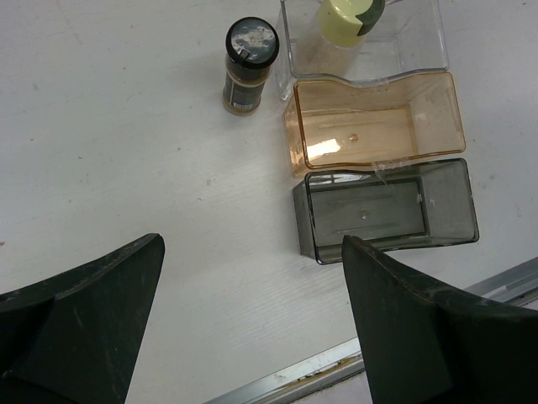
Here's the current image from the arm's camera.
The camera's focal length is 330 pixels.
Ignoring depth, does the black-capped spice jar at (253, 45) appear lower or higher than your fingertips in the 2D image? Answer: higher
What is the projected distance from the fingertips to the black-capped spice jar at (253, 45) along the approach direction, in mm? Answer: 167
